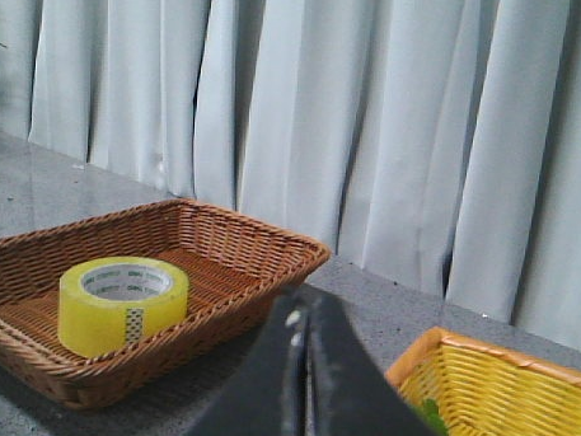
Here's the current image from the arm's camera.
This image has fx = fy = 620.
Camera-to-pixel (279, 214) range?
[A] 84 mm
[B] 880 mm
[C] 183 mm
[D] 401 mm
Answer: [B] 880 mm
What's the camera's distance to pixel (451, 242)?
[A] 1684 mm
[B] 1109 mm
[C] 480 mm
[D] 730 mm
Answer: [D] 730 mm
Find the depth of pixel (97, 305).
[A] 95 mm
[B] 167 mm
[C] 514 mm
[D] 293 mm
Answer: [C] 514 mm
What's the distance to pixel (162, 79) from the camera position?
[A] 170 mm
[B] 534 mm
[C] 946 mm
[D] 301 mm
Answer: [C] 946 mm
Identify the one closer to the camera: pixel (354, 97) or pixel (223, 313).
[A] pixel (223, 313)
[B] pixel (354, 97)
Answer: [A] pixel (223, 313)
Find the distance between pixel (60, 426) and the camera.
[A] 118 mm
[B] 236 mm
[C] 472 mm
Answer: [C] 472 mm
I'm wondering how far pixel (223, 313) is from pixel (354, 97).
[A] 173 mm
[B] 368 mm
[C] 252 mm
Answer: [B] 368 mm
